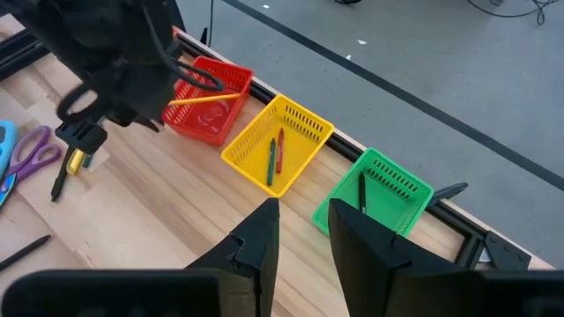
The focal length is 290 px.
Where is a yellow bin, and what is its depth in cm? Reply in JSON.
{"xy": [308, 130], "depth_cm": 49.7}
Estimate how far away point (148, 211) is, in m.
0.447
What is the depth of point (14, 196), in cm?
45.4
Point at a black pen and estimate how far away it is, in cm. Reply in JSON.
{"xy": [361, 177], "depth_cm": 47.2}
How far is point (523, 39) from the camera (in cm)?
184.0
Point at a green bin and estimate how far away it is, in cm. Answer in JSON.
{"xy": [398, 193], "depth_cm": 45.5}
